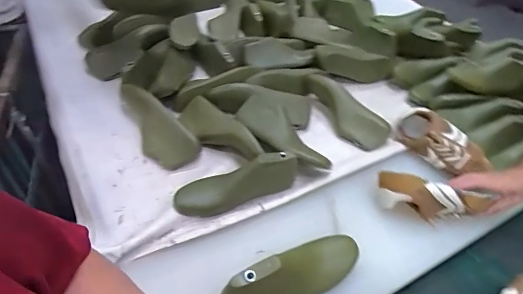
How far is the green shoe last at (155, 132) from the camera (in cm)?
79.0
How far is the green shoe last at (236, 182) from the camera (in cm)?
68.8
